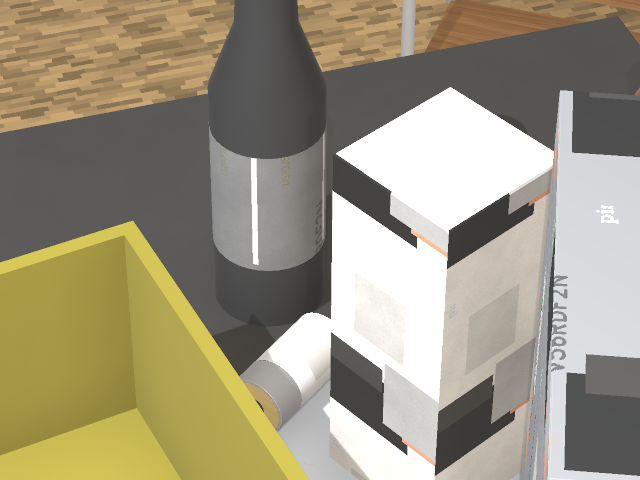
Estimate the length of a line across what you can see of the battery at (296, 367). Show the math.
True span ≈ 3.2 cm
Endpoints: (274, 344), (317, 389)
Apparent span = √((317 − 274)² + (389 − 344)²) = 62 px
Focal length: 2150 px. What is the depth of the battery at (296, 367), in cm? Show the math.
Distance = focal length × true span ÷ apparent span = 2150 × 3.2 ÷ 62 = 111.0 cm
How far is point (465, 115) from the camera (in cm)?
97.0
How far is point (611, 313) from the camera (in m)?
0.764
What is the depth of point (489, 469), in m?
1.044
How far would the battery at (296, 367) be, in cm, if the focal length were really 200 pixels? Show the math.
Distance = focal length × true span ÷ apparent span = 200 × 3.2 ÷ 62 = 10.3 cm
